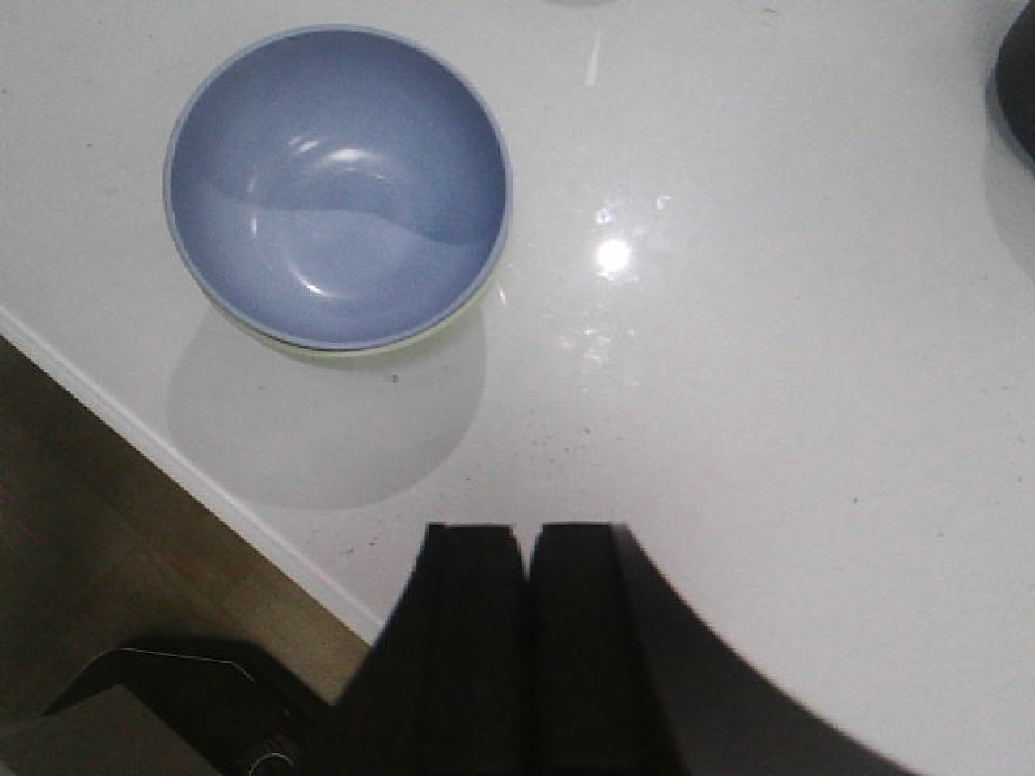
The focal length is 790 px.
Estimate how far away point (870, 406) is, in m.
0.36
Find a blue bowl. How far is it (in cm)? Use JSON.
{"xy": [338, 183], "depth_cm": 37.3}
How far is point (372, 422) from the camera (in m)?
0.35
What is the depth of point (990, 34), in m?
0.46
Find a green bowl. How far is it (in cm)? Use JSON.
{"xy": [422, 337], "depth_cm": 31.3}
